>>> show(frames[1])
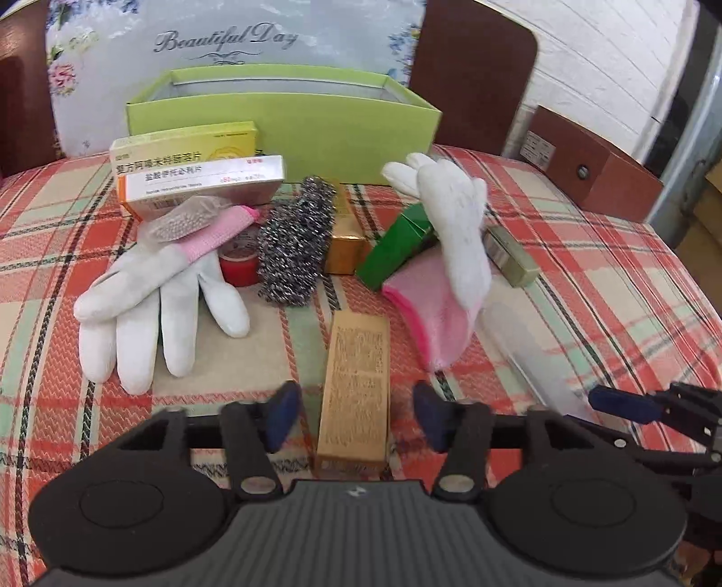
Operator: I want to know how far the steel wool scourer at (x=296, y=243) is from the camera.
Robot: Roughly 7 inches.
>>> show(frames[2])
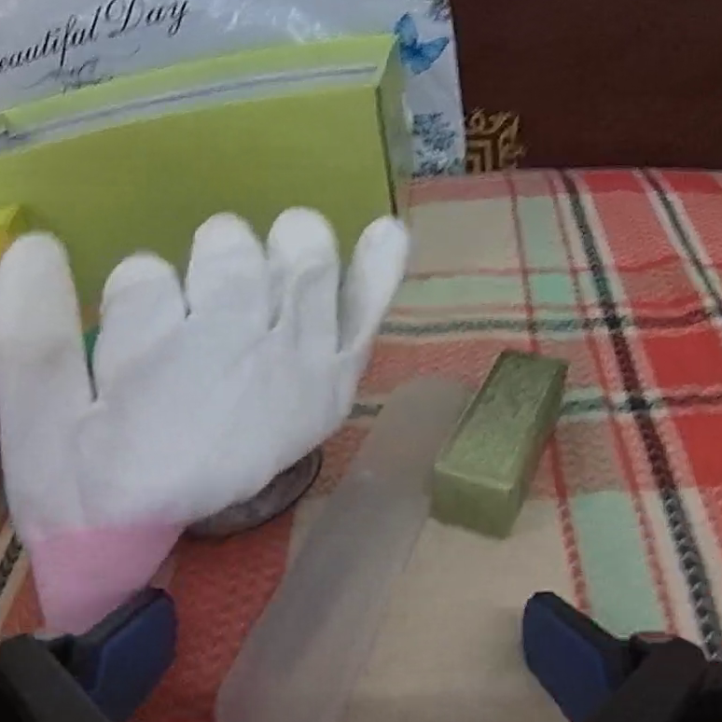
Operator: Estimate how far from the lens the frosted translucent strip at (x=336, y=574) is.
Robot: Roughly 7 inches.
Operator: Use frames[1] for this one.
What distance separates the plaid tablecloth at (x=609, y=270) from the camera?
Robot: Roughly 13 inches.
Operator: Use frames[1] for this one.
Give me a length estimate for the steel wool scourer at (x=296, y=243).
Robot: Roughly 3 inches.
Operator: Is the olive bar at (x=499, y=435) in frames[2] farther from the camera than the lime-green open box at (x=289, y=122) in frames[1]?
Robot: No.
